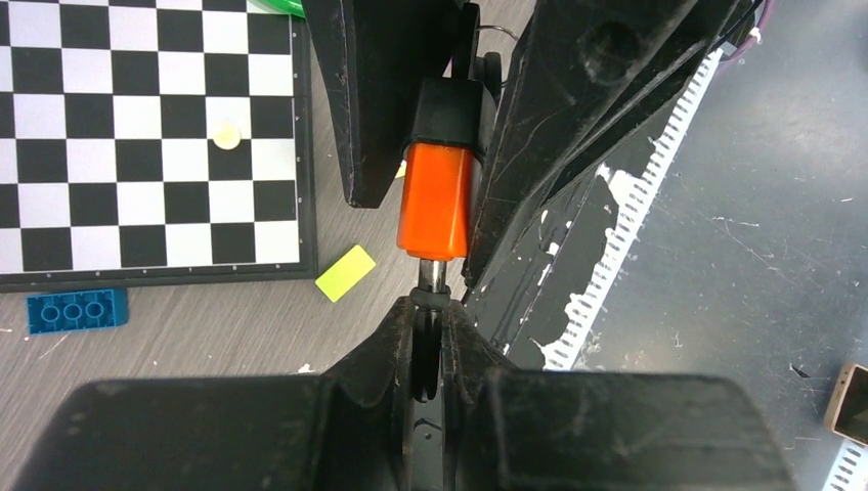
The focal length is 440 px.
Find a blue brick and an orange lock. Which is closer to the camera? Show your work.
Blue brick: pixel (77, 310), depth ≈ 36.1 cm
Orange lock: pixel (438, 199), depth ≈ 10.3 cm
Comparison: 10.3 < 36.1
Closer to the camera: orange lock
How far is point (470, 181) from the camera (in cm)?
10.5
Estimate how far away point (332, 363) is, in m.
0.409
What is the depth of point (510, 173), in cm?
8.6
